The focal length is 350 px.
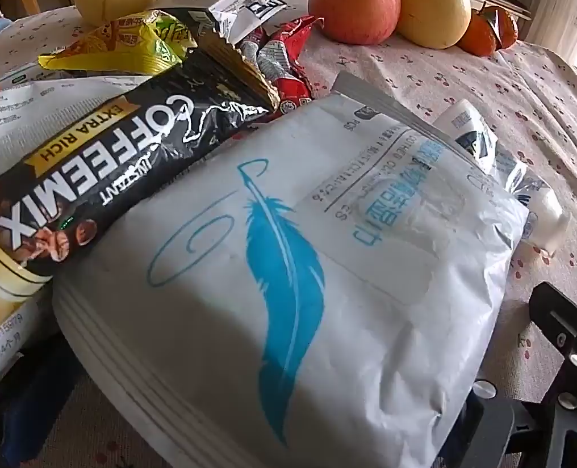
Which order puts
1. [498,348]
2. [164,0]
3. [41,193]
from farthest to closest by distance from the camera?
[164,0]
[498,348]
[41,193]

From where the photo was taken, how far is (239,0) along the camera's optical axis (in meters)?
0.159

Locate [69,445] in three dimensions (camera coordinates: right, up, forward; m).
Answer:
(-0.067, -0.071, 0.081)

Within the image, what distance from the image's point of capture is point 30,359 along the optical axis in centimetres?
6.5

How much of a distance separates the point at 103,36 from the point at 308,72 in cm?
13.0

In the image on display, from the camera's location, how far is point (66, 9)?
285 millimetres

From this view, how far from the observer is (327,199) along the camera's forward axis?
80 millimetres

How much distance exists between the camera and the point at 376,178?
0.089 m

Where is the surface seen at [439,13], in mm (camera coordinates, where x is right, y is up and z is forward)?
(138, 184, 235)

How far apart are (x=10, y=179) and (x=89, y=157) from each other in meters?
0.019

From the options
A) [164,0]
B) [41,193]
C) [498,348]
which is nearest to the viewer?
[41,193]

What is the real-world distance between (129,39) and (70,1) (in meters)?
1.394

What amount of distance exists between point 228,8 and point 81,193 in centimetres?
14.7

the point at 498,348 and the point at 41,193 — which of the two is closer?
the point at 41,193

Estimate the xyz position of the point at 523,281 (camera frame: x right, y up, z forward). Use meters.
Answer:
(0.115, -0.024, 0.140)

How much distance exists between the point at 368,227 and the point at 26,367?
0.290ft

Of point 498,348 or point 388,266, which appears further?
point 498,348

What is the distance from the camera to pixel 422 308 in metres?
0.066

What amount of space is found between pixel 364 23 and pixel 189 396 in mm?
261

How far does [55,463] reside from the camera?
76 millimetres

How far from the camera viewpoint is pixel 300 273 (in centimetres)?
6.5

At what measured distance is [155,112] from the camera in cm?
7.7
